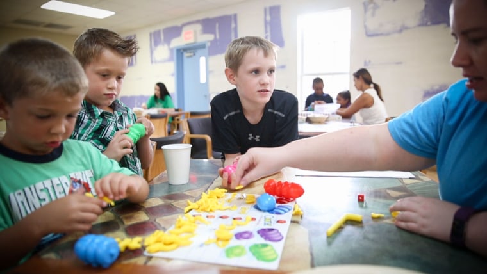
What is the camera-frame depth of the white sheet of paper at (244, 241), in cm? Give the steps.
Edges: (144, 250), (278, 267)
Real span across the line of sight ≈ 28.2 cm
Apparent span = √((278 - 144)² + (267 - 250)²) = 135 px
Focal length ≈ 290 px
Depth = focal length · real span / apparent span = 290 · 28.2 / 135 = 60.6 cm
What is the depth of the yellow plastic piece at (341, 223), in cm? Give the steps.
Edges: (326, 232), (362, 216)
Real span across the line of sight ≈ 9.8 cm
Apparent span = √((362 - 326)² + (232 - 216)²) = 39 px
Depth = focal length · real span / apparent span = 290 · 9.8 / 39 = 72.9 cm
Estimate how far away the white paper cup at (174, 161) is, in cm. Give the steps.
Edges: (176, 143), (176, 185)
Real span across the line of sight ≈ 15.3 cm
Apparent span = 185 - 143 = 42 px
Depth = focal length · real span / apparent span = 290 · 15.3 / 42 = 105.6 cm
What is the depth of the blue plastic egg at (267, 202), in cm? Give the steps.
Edges: (255, 202), (276, 202)
Real span across the line of sight ≈ 5.6 cm
Apparent span = 276 - 255 = 21 px
Depth = focal length · real span / apparent span = 290 · 5.6 / 21 = 77.3 cm
